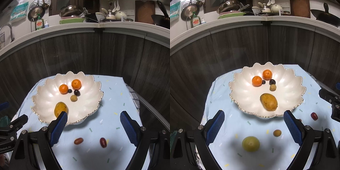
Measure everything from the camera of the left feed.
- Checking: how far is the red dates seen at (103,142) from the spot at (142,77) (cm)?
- roughly 35.6 cm
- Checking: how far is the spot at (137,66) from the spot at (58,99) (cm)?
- roughly 42.4 cm
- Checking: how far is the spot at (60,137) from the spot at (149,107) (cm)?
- roughly 45.6 cm
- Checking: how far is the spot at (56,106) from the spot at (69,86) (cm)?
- roughly 14.7 cm
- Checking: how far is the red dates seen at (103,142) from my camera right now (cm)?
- It's about 18.1 cm away.
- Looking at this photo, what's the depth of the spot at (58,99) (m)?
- The spot at (58,99) sits about 0.349 m away.
